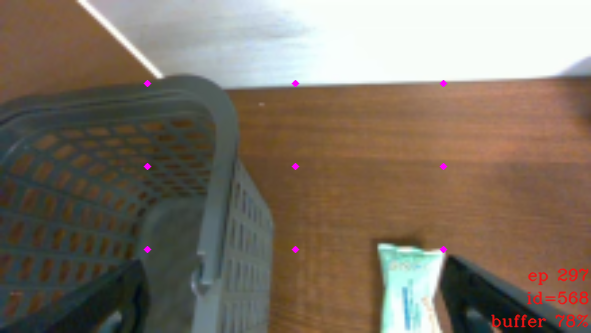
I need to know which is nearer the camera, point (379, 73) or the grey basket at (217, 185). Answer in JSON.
{"value": "grey basket at (217, 185)"}
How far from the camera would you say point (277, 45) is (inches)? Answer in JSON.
{"value_in": 20.1}
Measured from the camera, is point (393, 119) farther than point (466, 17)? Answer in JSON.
{"value": true}
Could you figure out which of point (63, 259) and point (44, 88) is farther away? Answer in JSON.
{"value": "point (44, 88)"}
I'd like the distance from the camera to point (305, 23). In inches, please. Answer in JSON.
{"value_in": 18.0}
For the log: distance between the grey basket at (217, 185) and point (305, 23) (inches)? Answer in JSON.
{"value_in": 13.6}
